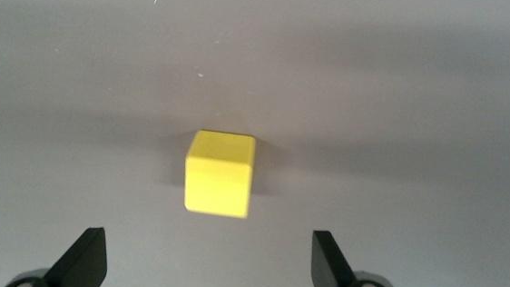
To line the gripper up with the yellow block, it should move 0.000 m right and 0.014 m up.
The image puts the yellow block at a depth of 0.262 m.
